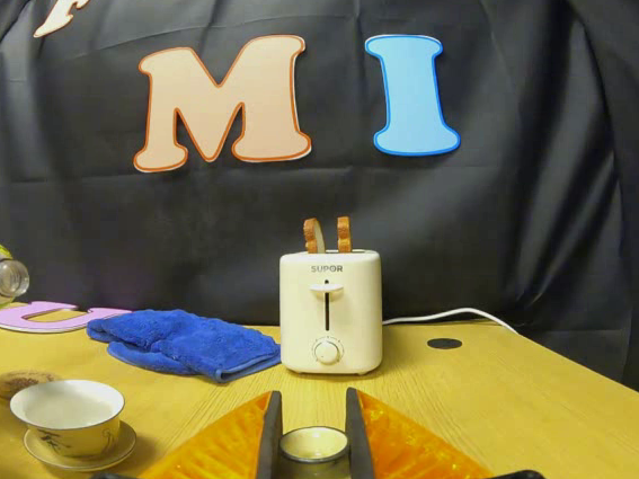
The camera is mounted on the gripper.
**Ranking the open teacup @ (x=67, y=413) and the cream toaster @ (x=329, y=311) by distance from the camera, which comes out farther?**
The cream toaster

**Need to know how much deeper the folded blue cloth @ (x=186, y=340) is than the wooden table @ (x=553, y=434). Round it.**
Around 24 cm

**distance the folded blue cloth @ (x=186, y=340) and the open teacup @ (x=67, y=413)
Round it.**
Around 27 cm

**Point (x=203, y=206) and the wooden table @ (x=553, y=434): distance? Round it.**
Around 72 cm

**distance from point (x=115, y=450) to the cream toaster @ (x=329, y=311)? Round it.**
Around 29 cm

